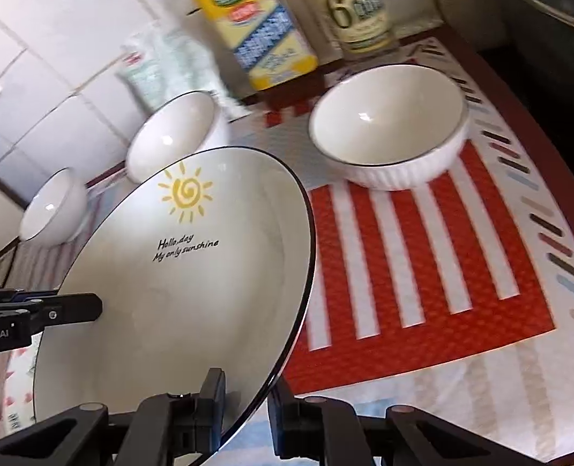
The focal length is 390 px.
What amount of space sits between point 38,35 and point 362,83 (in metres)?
0.372

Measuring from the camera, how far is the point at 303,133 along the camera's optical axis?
0.390m

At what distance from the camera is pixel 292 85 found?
0.406 m

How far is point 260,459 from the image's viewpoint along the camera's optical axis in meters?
0.228

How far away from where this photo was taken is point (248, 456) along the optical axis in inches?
9.14

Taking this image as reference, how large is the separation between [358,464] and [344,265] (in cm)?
22.6

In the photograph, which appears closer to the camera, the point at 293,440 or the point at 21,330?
the point at 293,440

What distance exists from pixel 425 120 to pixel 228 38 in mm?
204

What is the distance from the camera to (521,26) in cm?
25.6

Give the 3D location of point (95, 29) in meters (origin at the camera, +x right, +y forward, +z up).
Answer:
(-0.210, 0.385, 0.246)

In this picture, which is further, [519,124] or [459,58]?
[459,58]

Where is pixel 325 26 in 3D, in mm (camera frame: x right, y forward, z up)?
(47, 403, 230)

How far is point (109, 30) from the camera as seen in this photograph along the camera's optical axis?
0.390m

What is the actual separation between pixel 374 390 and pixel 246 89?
37.7 centimetres

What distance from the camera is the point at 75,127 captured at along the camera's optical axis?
48.8 cm

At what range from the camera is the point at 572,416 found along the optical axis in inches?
6.52

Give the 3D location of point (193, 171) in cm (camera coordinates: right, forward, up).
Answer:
(-5.4, 22.9, 3.7)

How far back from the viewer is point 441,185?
0.952ft

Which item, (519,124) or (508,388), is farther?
(519,124)

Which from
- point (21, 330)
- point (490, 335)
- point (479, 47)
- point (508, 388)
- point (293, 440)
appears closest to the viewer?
point (293, 440)

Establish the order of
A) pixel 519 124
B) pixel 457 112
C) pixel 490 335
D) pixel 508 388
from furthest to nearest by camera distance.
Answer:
1. pixel 519 124
2. pixel 457 112
3. pixel 490 335
4. pixel 508 388

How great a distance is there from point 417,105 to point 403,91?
1.7cm

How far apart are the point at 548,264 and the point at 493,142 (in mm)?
115
